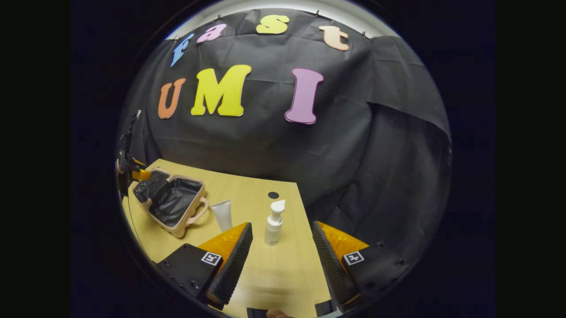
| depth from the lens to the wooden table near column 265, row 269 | 13.7 in |
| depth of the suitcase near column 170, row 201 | 18.5 in |
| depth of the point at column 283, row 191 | 30.2 in |
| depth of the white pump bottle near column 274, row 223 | 14.6 in |
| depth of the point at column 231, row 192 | 26.8 in |
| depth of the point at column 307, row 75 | 21.8 in |
